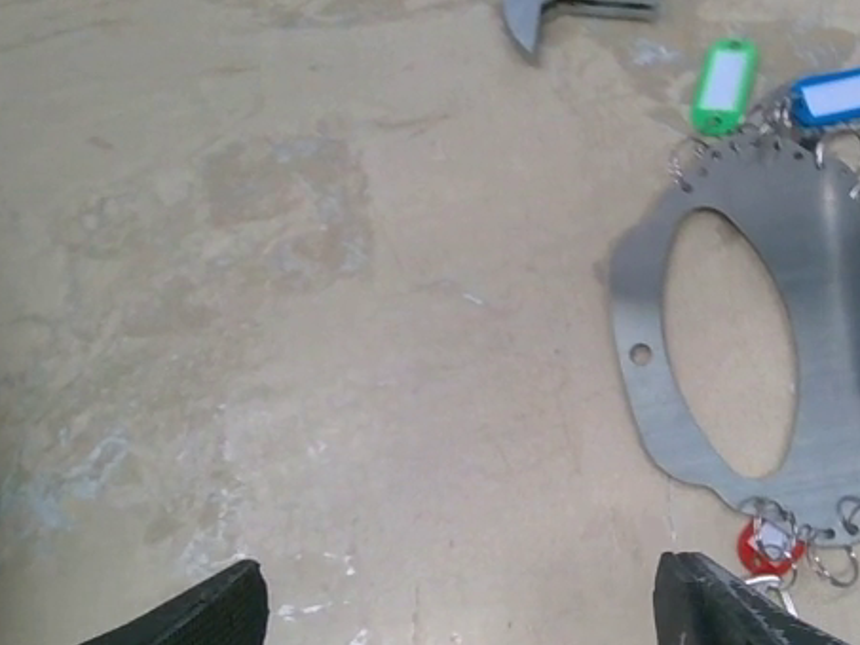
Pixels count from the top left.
If y grows downward from the top of the photo, does the green-tagged key at (x=735, y=59) have a bigger y than the red tag at (x=762, y=566)? Return JSON. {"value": "no"}
After a quarter turn clockwise of the image, which of the red tag at (x=762, y=566) or the green-tagged key at (x=735, y=59) lies closer to the left edge? Return JSON. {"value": "the red tag"}
